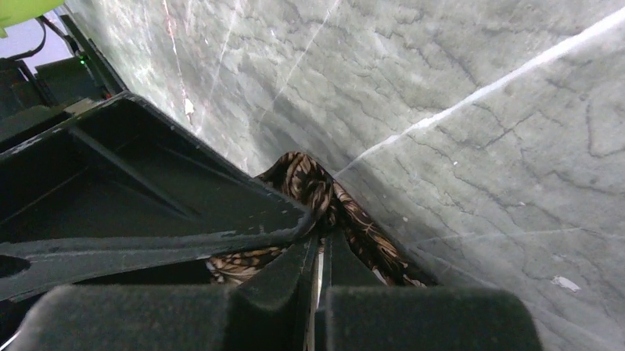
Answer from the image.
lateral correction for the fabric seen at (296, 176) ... 1.1 cm to the left
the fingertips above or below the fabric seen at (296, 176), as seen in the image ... below
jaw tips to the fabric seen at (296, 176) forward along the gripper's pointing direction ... 1.1 cm
